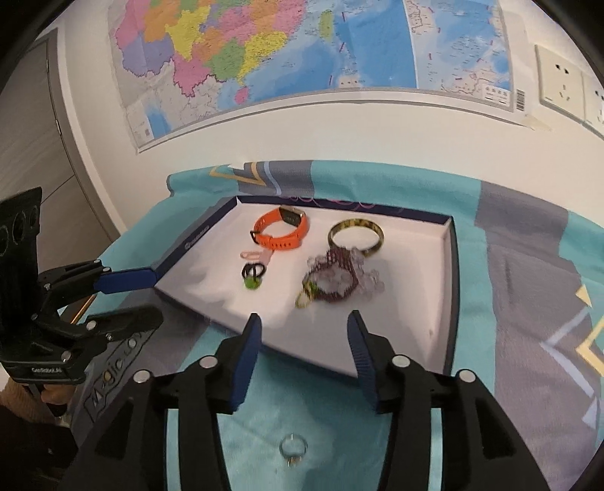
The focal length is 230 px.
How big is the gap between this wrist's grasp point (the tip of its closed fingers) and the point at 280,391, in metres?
0.064

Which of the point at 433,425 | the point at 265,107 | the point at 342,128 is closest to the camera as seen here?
the point at 433,425

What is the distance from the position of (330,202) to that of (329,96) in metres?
0.160

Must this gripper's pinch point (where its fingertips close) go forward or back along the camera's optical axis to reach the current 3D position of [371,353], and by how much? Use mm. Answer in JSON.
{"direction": "back", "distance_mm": 46}

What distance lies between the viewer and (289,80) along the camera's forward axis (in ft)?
0.871

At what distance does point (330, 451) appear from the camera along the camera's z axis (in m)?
0.111

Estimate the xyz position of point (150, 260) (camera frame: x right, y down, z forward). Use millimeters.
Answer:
(-241, -2, 309)

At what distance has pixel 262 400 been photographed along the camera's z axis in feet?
0.479

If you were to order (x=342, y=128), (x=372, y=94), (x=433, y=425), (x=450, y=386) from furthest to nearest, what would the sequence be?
(x=342, y=128), (x=372, y=94), (x=433, y=425), (x=450, y=386)

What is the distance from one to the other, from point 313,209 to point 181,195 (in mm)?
382

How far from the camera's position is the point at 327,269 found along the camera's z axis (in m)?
0.215

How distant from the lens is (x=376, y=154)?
0.967 ft

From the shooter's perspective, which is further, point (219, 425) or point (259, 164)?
point (259, 164)

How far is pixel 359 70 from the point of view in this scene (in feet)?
0.714

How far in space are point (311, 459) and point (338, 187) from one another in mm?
333

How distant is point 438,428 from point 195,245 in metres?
0.318

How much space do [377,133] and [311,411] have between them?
0.326 m

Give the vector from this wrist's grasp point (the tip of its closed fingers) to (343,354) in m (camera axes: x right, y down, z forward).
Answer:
(0.029, 0.034, 0.033)

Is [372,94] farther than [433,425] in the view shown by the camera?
Yes

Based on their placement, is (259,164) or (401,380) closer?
(401,380)

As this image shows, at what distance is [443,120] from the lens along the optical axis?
21.4 cm

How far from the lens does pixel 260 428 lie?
12.9 cm

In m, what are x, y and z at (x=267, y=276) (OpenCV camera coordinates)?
(-0.037, 0.015, 0.236)

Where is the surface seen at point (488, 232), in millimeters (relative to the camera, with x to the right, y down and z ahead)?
(222, -34, 210)

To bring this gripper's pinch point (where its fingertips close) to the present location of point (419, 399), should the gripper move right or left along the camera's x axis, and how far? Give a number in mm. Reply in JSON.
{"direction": "right", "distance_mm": 35}

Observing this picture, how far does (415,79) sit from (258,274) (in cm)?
30.5

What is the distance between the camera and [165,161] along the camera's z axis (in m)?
0.523
